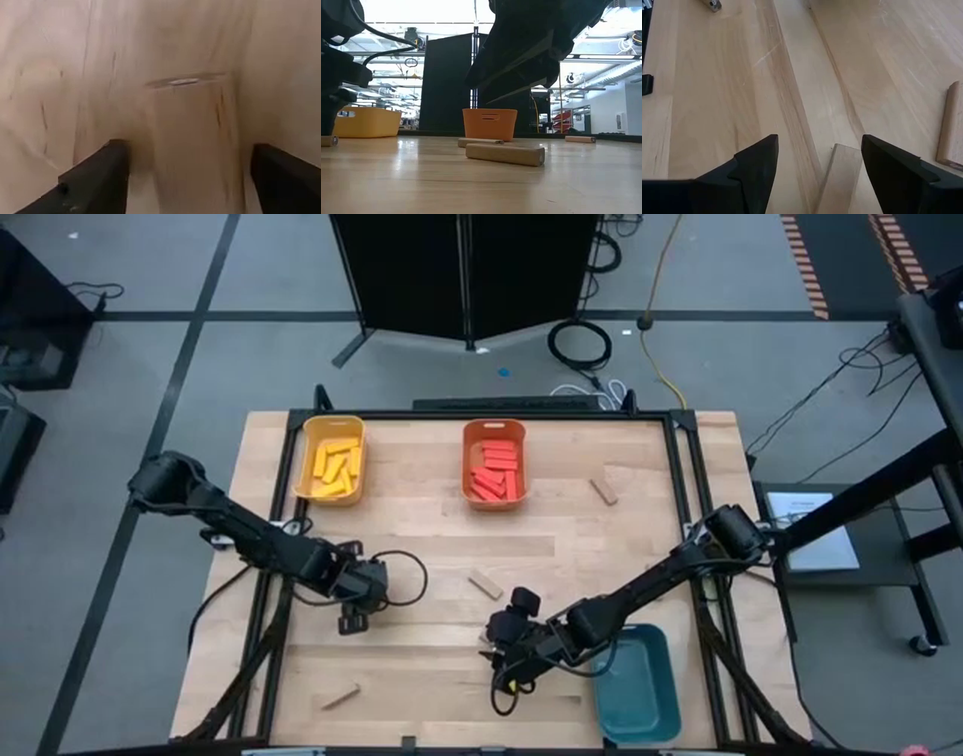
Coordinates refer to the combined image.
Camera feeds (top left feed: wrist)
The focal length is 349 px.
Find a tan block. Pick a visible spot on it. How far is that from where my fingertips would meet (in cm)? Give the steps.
Where the fingertips would meet: pixel (196, 163), depth ~ 11.0 cm
Tan block: pixel (189, 164), depth ~ 9.6 cm
Ahead = object depth - fingertip depth = 9.6 - 11.0 = -1.4 cm
Right of the fingertips ~ -0.3 cm
Down from the fingertips ~ -0.2 cm
Distance = sqrt(ahead**2 + right**2 + down**2) = sqrt((-1.4)**2 + (-0.3)**2 + (-0.2)**2) = 1.4 cm
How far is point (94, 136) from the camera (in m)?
0.098
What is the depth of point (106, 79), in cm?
9.5
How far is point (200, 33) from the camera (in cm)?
9.3
